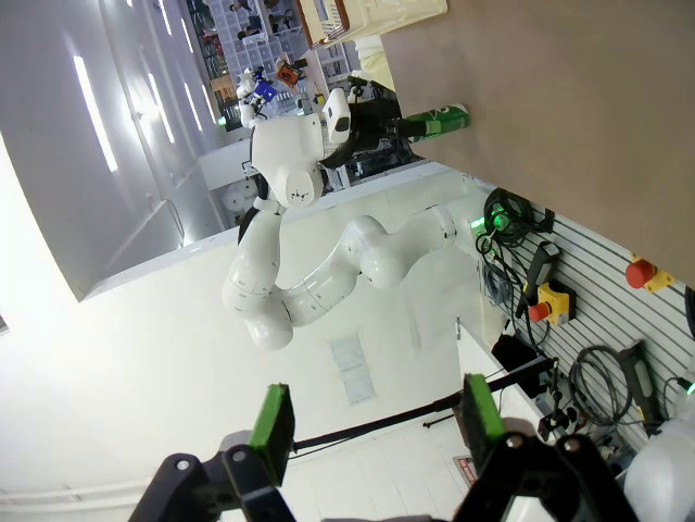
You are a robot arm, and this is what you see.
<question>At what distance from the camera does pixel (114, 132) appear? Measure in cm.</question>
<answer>Seen from the camera, pixel (114, 132) lies at a depth of 278 cm.</answer>
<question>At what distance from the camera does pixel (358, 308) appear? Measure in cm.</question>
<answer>Seen from the camera, pixel (358, 308) lies at a depth of 214 cm.</answer>
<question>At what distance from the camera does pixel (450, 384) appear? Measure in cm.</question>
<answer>Seen from the camera, pixel (450, 384) lies at a depth of 256 cm.</answer>
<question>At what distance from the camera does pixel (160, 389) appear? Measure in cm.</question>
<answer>Seen from the camera, pixel (160, 389) lies at a depth of 210 cm.</answer>
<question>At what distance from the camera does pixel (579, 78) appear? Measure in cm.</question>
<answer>Seen from the camera, pixel (579, 78) lies at a depth of 38 cm.</answer>
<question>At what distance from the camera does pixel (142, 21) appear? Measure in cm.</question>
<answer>Seen from the camera, pixel (142, 21) lies at a depth of 367 cm.</answer>
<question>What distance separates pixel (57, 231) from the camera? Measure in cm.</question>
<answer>Seen from the camera, pixel (57, 231) lies at a depth of 183 cm.</answer>
